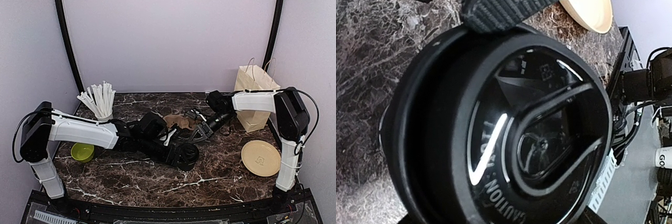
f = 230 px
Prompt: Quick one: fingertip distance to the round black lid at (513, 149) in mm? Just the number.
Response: 52

